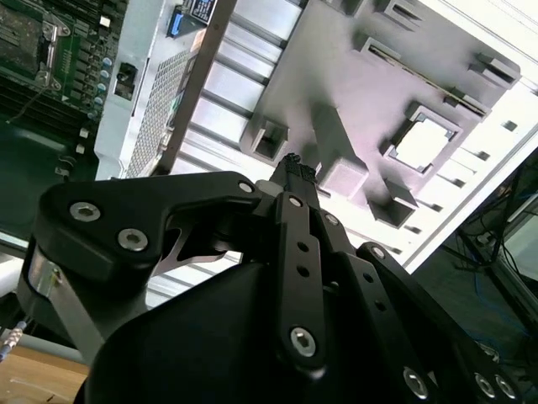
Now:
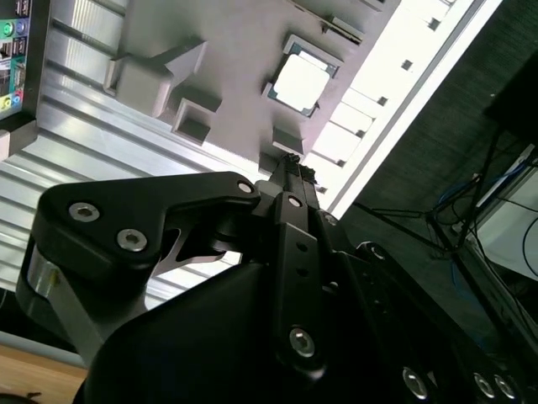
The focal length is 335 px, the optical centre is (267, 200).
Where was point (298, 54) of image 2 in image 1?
[422, 121]
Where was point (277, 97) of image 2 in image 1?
[397, 156]
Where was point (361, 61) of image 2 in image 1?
[474, 126]
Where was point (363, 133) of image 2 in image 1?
[463, 183]
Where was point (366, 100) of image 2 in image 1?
[471, 156]
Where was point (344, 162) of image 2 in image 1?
[441, 208]
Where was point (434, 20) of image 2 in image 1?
out of view
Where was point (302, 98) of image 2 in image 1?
[419, 157]
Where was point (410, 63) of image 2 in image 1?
[515, 125]
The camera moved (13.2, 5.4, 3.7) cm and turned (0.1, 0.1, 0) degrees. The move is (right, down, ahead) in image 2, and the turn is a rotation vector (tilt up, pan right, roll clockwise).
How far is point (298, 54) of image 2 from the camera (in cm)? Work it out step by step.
Match in image 1: (422, 121)
Lens distortion: small
With the camera's turn undone = (422, 121) rotated by (-0.1, -0.1, 0) degrees = (421, 122)
Disparity in x = 421 − 298 = 123 px
Pixels from centre = 421 − 267 = 154 px
Depth = (focal length × move right − pixels from centre × move ahead) ÷ disparity = (335 × 13.2 − 154 × 3.7) ÷ 123 = (4422 − 569.8) ÷ 123 = 3852.2 ÷ 123 = 31.3 cm
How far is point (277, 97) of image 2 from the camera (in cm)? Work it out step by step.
Match in image 1: (397, 156)
Lens distortion: small
With the camera's turn undone = (397, 156) rotated by (-0.1, -0.1, 0) degrees = (396, 157)
Disparity in x = 396 − 277 = 119 px
Pixels from centre = 396 − 267 = 129 px
Depth = (focal length × move right − pixels from centre × move ahead) ÷ disparity = (335 × 13.2 − 129 × 3.7) ÷ 119 = (4422 − 477.3) ÷ 119 = 3944.7 ÷ 119 = 33.1 cm
